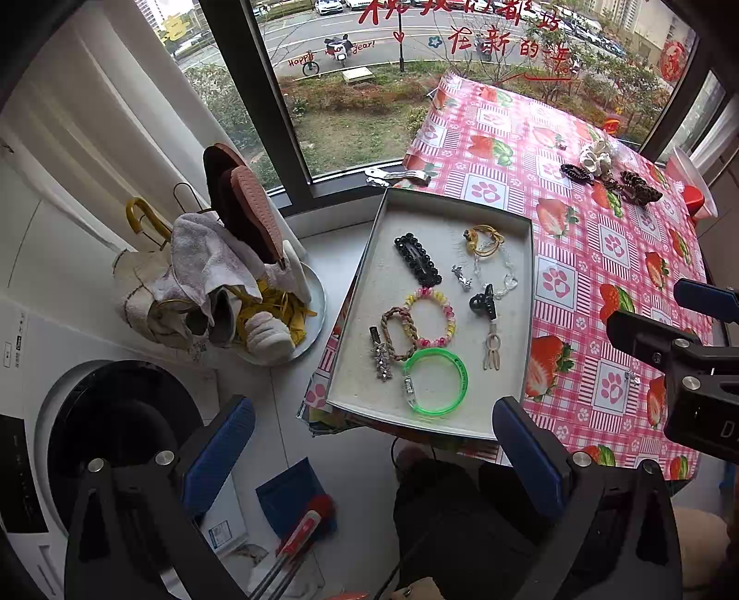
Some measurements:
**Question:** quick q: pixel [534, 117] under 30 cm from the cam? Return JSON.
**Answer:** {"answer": false}

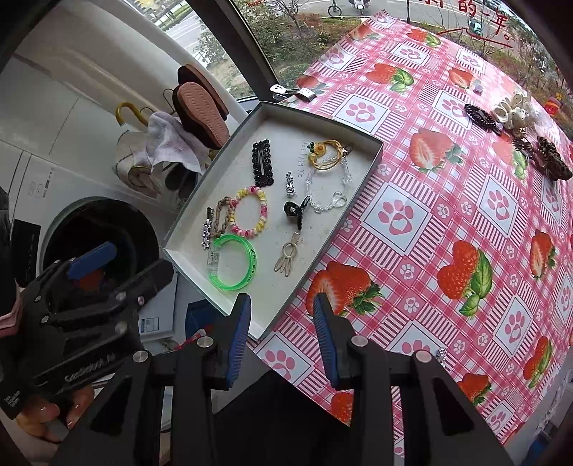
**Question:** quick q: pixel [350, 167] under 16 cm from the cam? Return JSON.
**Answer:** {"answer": false}

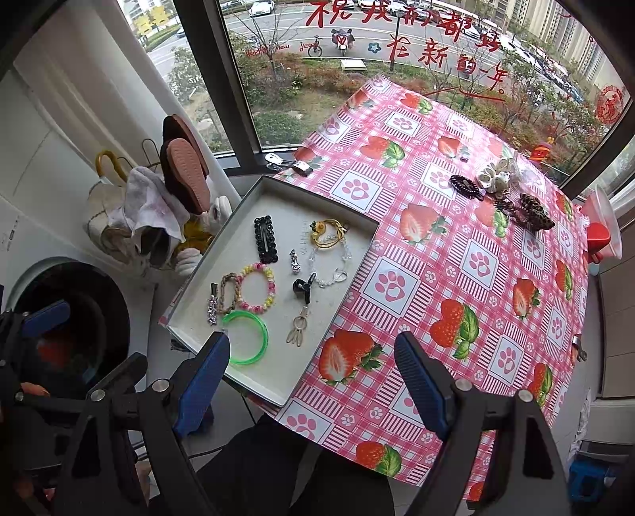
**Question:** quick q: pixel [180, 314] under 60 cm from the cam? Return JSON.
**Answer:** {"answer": true}

